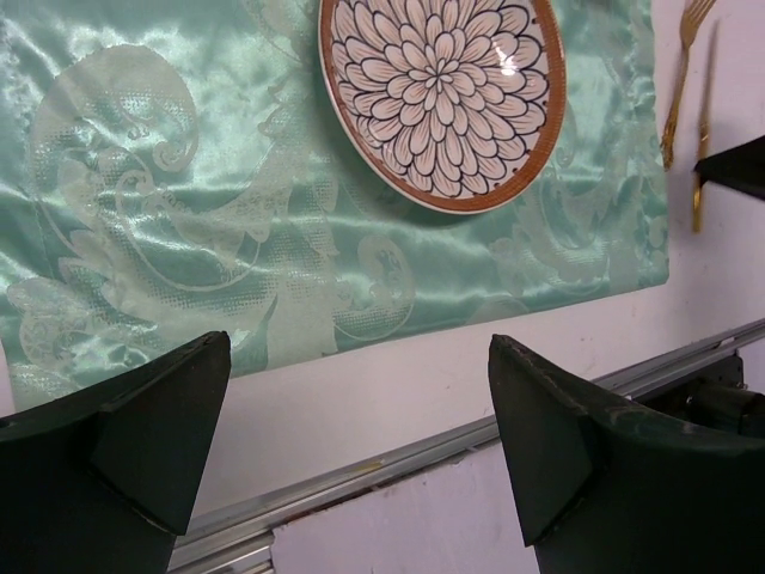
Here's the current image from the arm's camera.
> Determine how far the end effector tips are from the cloth located at (189, 194).
Close to 7.3 inches.
> what's the side-to-side gap from the fingers to the plate located at (447, 89)
2.3 inches right, more or less.
